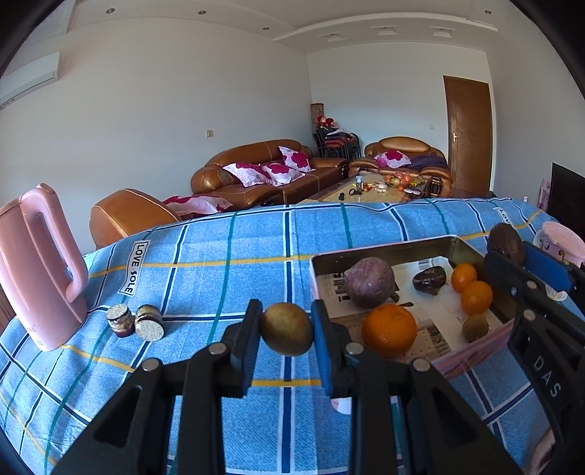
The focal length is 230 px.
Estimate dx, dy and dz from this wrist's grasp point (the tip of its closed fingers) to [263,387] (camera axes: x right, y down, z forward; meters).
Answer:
(-0.018, 0.074, 0.022)

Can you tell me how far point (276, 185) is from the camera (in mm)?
2272

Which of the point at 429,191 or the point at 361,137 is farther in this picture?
the point at 361,137

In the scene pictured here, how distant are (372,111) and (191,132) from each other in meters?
3.108

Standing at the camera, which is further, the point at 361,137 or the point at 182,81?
the point at 361,137

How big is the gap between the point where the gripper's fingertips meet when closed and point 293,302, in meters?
0.111

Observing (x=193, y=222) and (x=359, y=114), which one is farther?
(x=359, y=114)

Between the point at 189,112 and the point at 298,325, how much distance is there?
8.998ft

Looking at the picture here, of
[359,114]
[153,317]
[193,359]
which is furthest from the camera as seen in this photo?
[359,114]

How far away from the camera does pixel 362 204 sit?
0.320 metres

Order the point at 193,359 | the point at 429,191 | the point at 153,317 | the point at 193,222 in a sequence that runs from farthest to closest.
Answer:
the point at 429,191
the point at 193,222
the point at 153,317
the point at 193,359

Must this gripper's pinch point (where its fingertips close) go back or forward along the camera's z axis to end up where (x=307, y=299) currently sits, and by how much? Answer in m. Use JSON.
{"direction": "forward", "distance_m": 0.110}

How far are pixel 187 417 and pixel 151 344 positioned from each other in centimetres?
20.3

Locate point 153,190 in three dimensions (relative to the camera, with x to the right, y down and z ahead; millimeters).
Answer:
(-1367, -619, 1965)

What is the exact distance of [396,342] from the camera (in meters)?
0.143

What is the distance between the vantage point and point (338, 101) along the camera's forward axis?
3505 mm

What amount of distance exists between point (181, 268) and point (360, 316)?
23.2 cm

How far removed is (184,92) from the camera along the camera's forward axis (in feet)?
6.179

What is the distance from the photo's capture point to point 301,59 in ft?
10.527

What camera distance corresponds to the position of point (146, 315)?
195mm

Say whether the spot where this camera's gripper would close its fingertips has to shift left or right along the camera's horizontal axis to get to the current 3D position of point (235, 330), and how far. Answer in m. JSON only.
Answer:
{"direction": "left", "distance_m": 0.022}

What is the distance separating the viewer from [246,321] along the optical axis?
0.094 m

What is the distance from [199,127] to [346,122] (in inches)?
109.26

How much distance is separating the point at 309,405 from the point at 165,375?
4.56 inches

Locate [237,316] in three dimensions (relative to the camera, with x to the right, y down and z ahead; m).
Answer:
(-0.051, 0.070, 0.226)

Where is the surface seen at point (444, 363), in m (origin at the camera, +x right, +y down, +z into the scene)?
(0.102, 0.073, 0.103)

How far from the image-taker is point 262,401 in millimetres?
141
